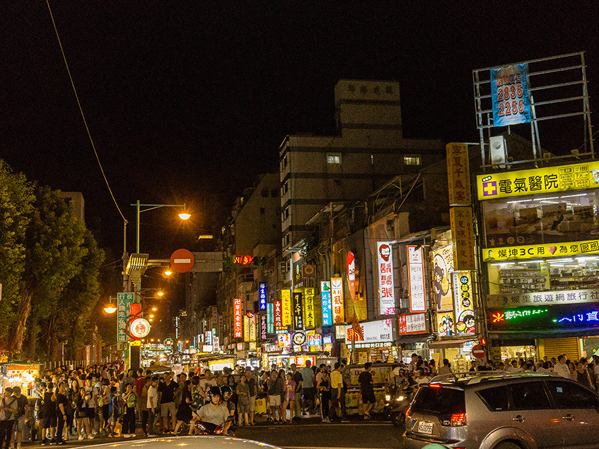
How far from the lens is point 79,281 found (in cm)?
4165

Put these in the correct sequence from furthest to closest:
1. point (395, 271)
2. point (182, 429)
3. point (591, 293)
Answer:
point (395, 271), point (591, 293), point (182, 429)

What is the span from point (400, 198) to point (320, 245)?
12128 mm

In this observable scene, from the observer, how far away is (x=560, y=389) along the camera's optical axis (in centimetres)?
1063

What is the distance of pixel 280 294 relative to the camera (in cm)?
5457

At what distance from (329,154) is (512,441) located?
170ft

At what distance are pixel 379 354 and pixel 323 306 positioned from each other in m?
8.26

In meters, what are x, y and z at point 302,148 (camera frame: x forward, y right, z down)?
(60.86, 0.25, -6.99)

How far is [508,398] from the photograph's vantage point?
10.3 meters

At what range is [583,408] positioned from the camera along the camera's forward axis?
1054cm

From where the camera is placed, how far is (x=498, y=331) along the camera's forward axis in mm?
28969

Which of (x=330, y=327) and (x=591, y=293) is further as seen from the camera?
(x=330, y=327)

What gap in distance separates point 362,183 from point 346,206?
16.8m

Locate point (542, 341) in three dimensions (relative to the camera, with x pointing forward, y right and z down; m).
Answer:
(29.82, 10.84, 5.24)

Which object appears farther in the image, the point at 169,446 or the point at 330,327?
the point at 330,327

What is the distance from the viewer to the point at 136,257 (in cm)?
2100

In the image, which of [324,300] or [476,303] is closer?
[476,303]

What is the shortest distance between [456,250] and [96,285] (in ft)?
80.3

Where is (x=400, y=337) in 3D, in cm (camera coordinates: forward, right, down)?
(3476, 525, 589)

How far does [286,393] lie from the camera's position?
71.1ft

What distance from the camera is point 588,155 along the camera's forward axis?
29.8 metres

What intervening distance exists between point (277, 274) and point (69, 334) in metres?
22.6

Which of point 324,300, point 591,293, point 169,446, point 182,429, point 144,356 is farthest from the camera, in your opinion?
point 144,356
